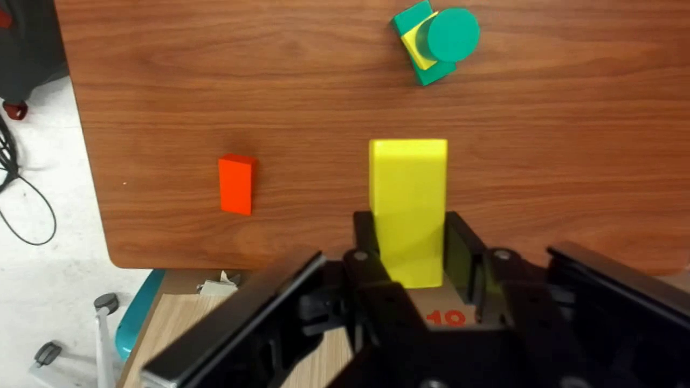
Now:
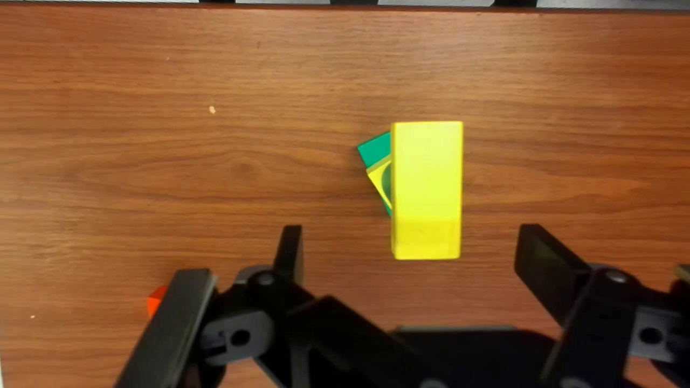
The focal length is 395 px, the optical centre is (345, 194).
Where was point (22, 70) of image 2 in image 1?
out of view
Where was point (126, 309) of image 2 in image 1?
[200, 175]
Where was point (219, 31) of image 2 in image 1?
out of view
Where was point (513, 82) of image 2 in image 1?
out of view
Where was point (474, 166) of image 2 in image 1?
[496, 34]
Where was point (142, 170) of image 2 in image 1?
[206, 52]
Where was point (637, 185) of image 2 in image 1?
[649, 47]
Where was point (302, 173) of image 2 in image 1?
[343, 48]
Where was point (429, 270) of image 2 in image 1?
[455, 134]
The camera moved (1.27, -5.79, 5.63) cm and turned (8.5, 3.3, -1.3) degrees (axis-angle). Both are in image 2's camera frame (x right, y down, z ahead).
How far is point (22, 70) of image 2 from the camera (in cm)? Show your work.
Same point in image 1: out of view, so can't triangulate
Depth by eye ≈ 29.0 cm
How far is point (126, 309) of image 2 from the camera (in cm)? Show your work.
Same point in image 1: (200, 175)
Lens distortion: small
With the camera's turn undone = (200, 175) rotated by (-8.5, -3.3, 1.3) degrees = (173, 230)
Parallax in y = 230 - 309 = -79 px
Pixels from centre = 230 - 194 = 36 px
Depth = (focal length × move down - pixels from centre × move ahead) / parallax = (395 × (-5.79) - 36 × 5.63) / (-79) = (-2287.05 - 202.68) / (-79) = -2489.73 / (-79) = 31.5 cm
